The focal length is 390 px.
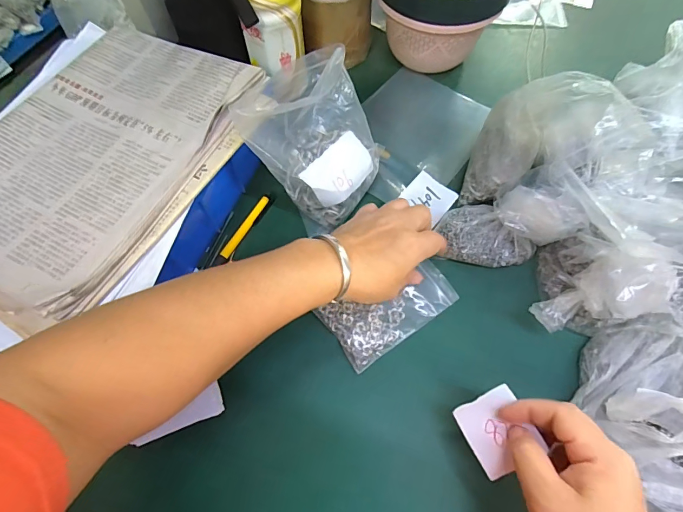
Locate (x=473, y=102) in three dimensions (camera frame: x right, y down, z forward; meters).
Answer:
(0.169, -0.196, 0.503)

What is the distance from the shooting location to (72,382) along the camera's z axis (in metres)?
0.189

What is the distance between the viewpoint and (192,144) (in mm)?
341

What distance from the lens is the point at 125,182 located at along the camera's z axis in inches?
12.93

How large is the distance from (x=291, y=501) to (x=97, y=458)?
0.164 metres

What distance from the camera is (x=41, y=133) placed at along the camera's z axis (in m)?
0.352

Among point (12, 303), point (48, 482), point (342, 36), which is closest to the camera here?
point (48, 482)

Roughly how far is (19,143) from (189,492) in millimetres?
332

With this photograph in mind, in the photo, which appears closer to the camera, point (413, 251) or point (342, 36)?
point (413, 251)

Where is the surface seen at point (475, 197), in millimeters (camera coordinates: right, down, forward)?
(145, -63, 424)

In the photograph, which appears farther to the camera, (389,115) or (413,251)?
(389,115)

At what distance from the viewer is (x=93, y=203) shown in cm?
32.0

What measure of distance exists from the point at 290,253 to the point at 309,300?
0.038m

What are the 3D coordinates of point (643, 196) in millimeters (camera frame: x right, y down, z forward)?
(301, -60, 394)

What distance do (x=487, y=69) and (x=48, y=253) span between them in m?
0.531

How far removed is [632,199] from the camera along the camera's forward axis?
1.283ft

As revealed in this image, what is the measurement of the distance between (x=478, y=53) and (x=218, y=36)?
0.334m

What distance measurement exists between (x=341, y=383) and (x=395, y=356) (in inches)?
2.12

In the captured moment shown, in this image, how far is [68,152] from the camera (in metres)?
0.345

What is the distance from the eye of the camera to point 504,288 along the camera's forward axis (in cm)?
38.8

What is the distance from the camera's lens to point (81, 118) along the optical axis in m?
0.363

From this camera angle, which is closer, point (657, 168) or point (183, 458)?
point (183, 458)

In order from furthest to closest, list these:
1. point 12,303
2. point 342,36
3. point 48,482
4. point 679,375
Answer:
point 342,36 > point 679,375 > point 12,303 > point 48,482
